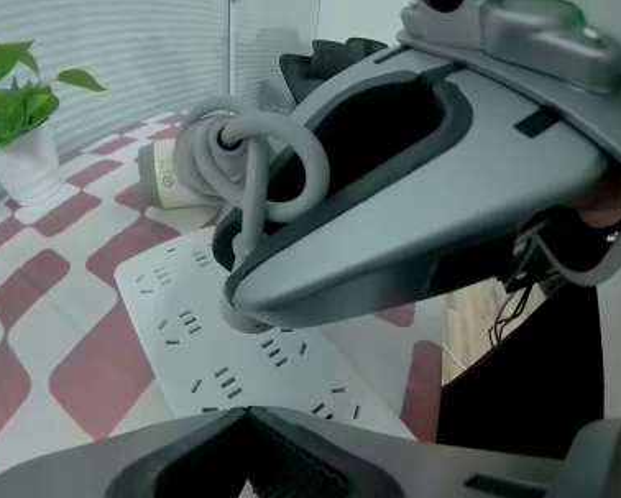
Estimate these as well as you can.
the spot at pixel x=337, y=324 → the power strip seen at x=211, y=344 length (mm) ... 98
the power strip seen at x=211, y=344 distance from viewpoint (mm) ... 116
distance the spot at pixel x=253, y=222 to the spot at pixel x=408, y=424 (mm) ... 156
